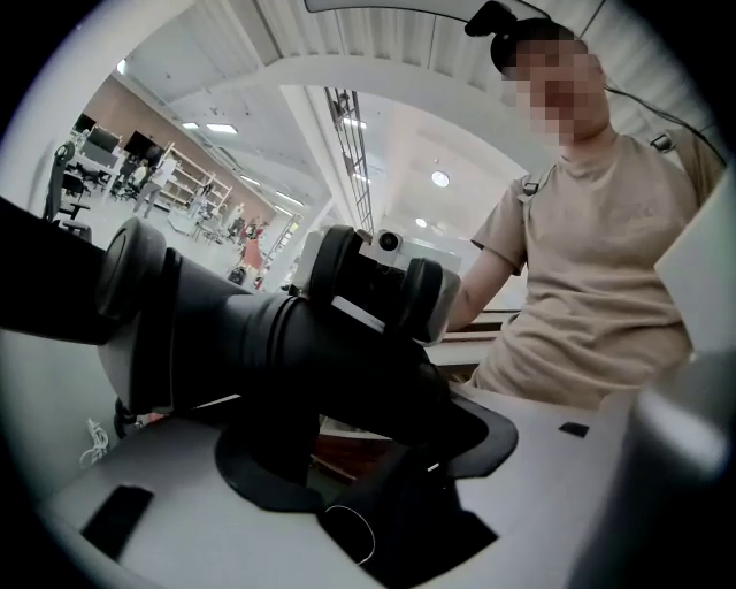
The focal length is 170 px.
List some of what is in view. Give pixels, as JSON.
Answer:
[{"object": "vacuum wand", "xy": [266, 344]}]

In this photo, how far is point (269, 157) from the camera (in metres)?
3.029

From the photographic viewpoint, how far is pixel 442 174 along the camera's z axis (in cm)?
410.0

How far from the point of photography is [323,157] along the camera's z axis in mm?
2342

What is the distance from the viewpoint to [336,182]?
3075mm

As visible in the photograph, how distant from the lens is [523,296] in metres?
2.051

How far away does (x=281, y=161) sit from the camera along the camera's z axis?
119.29 inches

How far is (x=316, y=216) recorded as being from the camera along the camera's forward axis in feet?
10.976
